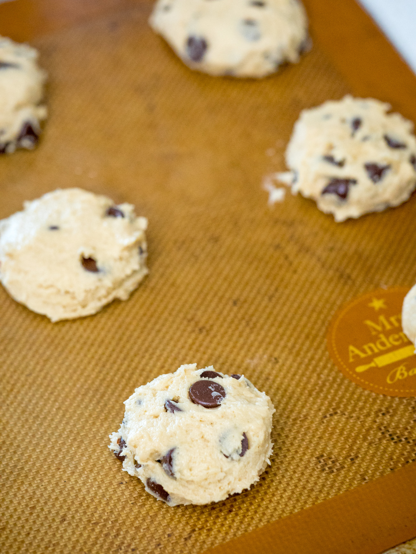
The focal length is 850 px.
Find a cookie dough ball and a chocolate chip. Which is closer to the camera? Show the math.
Cookie dough ball: at (195, 435), depth ~ 24.3 cm
Chocolate chip: at (339, 187), depth ~ 29.6 cm
Comparison: 24.3 < 29.6
Closer to the camera: cookie dough ball
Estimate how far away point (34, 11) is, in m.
0.360
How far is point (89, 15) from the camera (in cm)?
35.6
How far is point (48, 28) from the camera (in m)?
0.353
